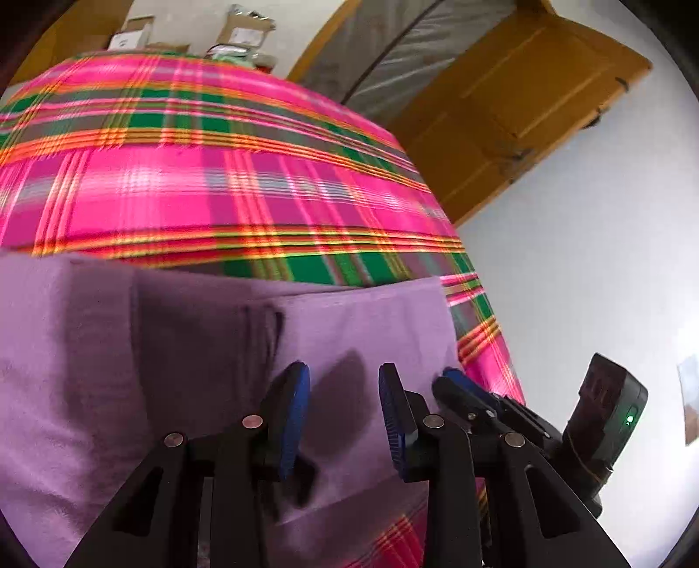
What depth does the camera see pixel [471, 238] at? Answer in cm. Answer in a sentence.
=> Pixel [471, 238] sits about 118.2 centimetres away.
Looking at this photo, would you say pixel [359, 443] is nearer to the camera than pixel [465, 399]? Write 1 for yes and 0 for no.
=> 1
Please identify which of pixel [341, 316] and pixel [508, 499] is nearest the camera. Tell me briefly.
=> Pixel [508, 499], I think.
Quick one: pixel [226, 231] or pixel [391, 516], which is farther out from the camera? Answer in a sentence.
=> It's pixel [226, 231].
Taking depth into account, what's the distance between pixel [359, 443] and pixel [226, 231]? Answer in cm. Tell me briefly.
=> About 15.8 centimetres.
